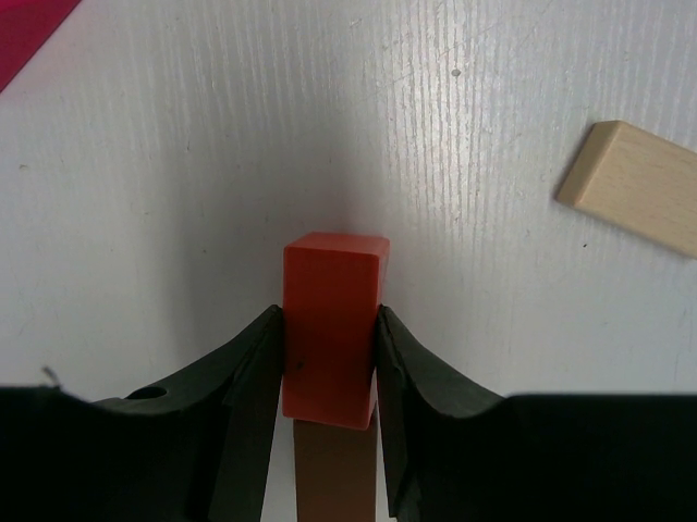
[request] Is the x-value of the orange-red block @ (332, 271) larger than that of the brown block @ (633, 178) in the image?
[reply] no
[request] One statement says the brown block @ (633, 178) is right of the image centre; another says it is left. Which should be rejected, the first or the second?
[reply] the second
